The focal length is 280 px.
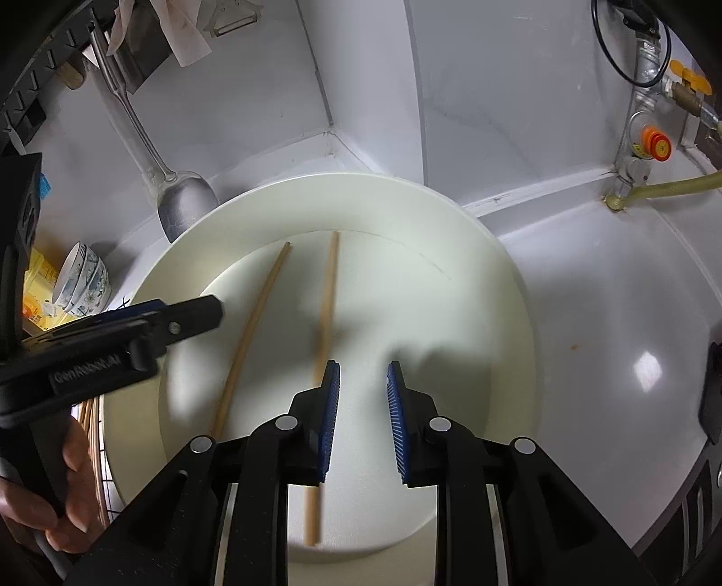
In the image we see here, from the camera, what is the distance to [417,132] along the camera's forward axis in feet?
0.507

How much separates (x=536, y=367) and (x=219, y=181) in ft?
1.459

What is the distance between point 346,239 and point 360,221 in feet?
0.065

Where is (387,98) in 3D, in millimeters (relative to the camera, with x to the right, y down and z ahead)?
(19, -158, 164)

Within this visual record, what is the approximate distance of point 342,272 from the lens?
0.715ft

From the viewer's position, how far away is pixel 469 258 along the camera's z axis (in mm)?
165

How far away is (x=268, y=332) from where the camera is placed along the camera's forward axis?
0.662 feet

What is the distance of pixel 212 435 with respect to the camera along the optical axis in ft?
0.538

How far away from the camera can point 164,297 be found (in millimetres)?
207

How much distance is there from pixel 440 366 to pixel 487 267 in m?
0.068

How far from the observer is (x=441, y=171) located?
0.591ft

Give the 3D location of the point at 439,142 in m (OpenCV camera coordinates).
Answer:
(0.052, -0.112, 0.159)

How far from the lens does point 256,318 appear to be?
20.9 cm

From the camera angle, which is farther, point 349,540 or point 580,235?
point 580,235

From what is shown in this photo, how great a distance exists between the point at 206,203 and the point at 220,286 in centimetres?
14.1

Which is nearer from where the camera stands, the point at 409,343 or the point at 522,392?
the point at 522,392

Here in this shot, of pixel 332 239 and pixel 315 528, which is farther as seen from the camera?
pixel 332 239
